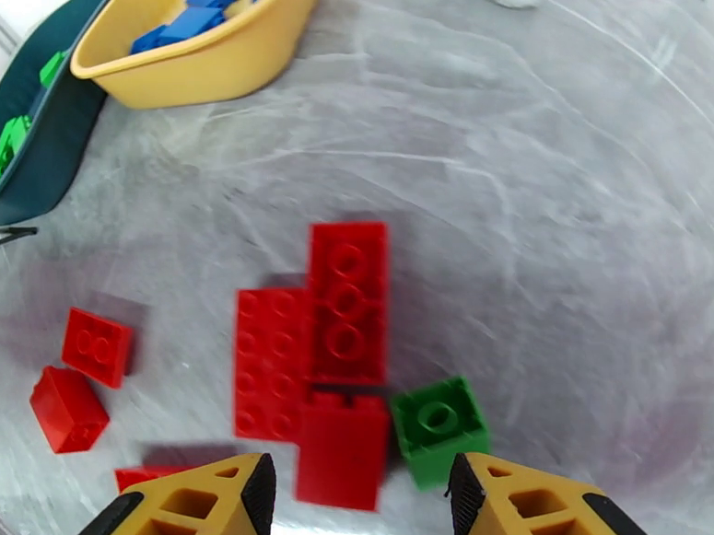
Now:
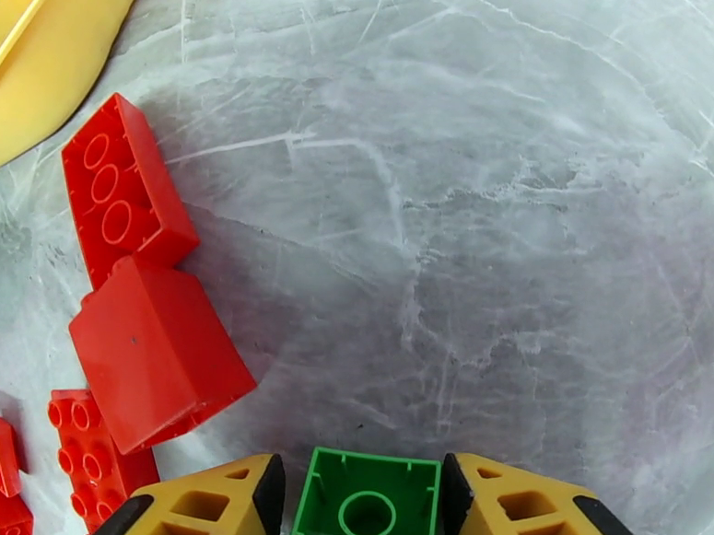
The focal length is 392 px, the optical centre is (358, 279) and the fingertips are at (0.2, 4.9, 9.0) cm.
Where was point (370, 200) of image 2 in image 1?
[494, 208]
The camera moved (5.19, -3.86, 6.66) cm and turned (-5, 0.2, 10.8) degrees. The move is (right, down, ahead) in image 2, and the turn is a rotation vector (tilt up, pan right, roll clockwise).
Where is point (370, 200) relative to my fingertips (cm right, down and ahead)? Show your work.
In image 1: (494, 208)
Lens distortion: too large to triangulate
Depth ≈ 10.5 cm
Right of the camera = (x - centre x) · depth / focal length = (370 - 358) · 10.5 / 392 = 0.3 cm
Down from the camera = (y - centre y) · depth / focal length = (200 - 279) · 10.5 / 392 = -2.1 cm
From the fingertips = (right, down, depth) - fingertips = (0.3, -2.1, 10.5) - (0.2, 4.9, 9.0) = (0.1, -7.0, 1.5) cm
Would the fingertips close on that exact spot? no
